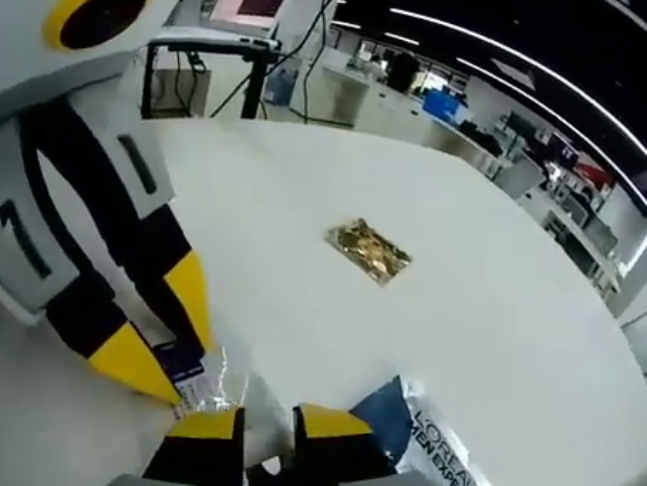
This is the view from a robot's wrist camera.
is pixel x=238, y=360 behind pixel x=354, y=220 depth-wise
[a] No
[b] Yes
a
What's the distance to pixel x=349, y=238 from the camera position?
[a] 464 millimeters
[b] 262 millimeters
b
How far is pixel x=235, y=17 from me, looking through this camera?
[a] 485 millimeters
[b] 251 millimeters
a
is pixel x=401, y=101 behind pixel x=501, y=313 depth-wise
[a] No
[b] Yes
b
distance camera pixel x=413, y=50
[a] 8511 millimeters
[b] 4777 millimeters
b
